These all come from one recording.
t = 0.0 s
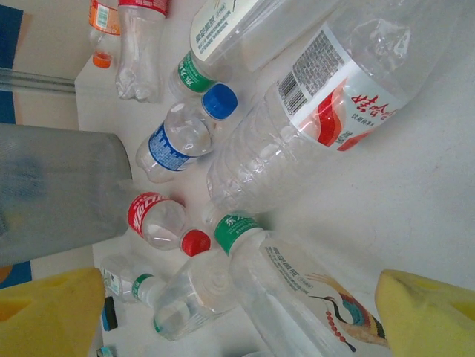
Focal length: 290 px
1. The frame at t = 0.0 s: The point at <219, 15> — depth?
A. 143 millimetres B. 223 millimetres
B
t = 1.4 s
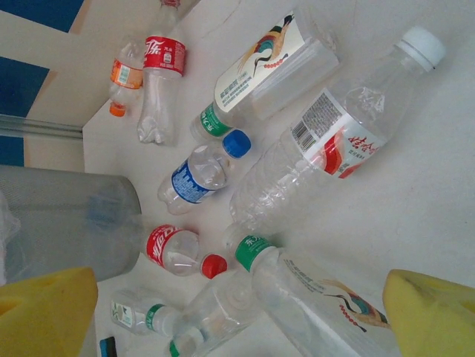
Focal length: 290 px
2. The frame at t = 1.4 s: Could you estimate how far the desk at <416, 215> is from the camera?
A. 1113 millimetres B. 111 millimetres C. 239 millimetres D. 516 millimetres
C
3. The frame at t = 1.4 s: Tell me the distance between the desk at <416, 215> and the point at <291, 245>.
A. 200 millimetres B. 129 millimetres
B
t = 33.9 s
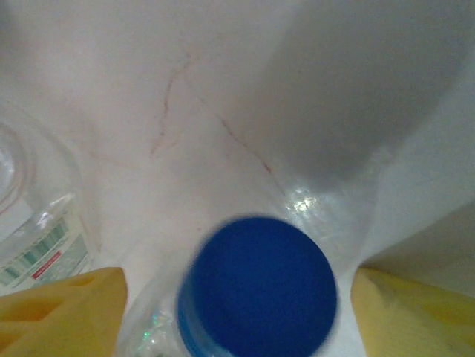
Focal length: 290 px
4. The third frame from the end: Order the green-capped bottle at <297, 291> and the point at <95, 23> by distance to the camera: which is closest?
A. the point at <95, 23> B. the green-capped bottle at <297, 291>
B
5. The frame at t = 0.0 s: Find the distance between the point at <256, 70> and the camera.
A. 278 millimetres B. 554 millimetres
A
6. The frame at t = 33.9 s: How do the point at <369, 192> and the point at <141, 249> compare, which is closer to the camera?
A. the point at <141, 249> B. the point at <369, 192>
B
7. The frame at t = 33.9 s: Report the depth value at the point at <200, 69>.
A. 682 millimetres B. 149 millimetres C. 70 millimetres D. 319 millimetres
C
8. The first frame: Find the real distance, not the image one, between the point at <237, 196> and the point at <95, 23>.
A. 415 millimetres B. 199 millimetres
A
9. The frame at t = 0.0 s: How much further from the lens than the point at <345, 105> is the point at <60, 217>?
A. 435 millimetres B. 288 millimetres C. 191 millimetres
B
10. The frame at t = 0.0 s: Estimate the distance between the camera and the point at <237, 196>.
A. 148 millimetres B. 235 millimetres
B
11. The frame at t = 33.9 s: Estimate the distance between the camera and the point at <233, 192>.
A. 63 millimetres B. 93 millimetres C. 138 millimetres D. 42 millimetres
B
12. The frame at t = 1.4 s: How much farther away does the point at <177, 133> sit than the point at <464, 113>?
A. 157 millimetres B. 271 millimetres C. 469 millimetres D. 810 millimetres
B
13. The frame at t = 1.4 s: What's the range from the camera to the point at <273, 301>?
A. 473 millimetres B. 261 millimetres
B
